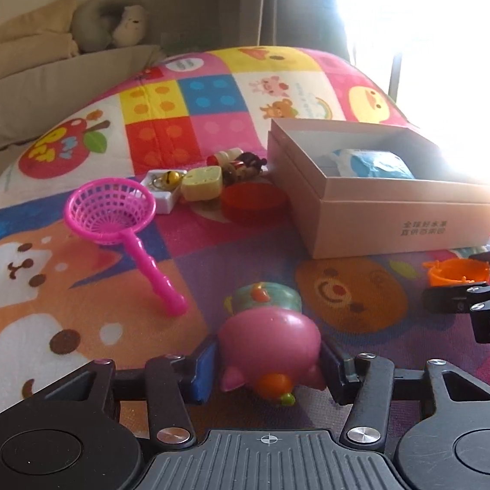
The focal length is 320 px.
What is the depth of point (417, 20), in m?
1.915
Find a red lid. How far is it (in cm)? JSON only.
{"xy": [246, 203], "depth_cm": 29.2}
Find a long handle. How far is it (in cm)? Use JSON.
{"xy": [176, 305], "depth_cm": 20.0}
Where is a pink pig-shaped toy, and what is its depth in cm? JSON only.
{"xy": [270, 345], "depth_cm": 12.0}
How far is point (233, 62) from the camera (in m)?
0.521
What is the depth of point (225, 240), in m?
0.270
